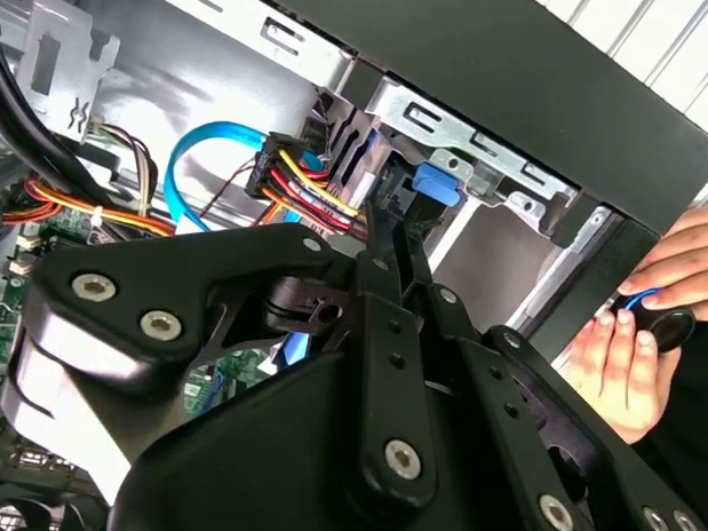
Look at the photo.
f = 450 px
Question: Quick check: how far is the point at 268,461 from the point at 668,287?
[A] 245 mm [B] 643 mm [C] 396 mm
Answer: C

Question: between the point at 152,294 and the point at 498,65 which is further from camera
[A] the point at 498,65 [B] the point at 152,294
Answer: A

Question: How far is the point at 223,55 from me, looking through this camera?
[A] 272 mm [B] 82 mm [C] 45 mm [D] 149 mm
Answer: A

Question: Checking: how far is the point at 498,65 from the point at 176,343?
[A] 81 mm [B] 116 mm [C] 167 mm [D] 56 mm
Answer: B

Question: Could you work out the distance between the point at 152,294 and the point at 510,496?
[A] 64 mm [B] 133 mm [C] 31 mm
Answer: A

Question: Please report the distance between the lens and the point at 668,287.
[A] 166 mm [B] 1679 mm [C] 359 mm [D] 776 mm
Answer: C

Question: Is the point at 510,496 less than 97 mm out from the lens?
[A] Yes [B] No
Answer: A

